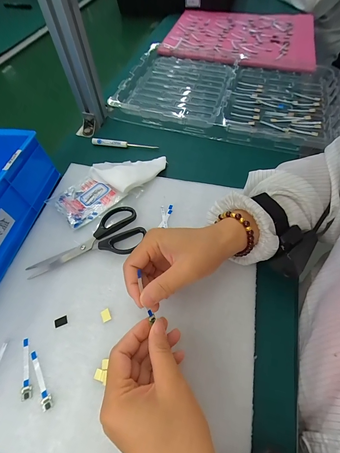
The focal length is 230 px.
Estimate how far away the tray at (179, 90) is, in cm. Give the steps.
Edge pixels: (121, 82), (221, 111)
True span across the line of sight ≈ 25.0 cm
Span in the image = sqrt((221 - 121)^2 + (111 - 82)^2) = 104 px
Distance from the camera = focal length * true span / span in the image = 230 * 25.0 / 104 = 55.3 cm
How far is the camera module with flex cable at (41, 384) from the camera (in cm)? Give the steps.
Edge pixels: (35, 351), (48, 409)
True span across the line of sight ≈ 6.4 cm
Span in the image = sqrt((48 - 35)^2 + (409 - 351)^2) = 59 px
Distance from the camera = focal length * true span / span in the image = 230 * 6.4 / 59 = 24.9 cm
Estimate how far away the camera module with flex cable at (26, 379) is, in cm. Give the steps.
Edge pixels: (26, 338), (26, 399)
True span across the line of sight ≈ 6.7 cm
Span in the image = 399 - 338 = 61 px
Distance from the camera = focal length * true span / span in the image = 230 * 6.7 / 61 = 25.3 cm
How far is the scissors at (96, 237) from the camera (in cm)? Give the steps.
Edge pixels: (28, 279), (132, 208)
True span across the line of sight ≈ 17.5 cm
Span in the image = sqrt((132 - 28)^2 + (279 - 208)^2) = 126 px
Distance from the camera = focal length * true span / span in the image = 230 * 17.5 / 126 = 31.9 cm
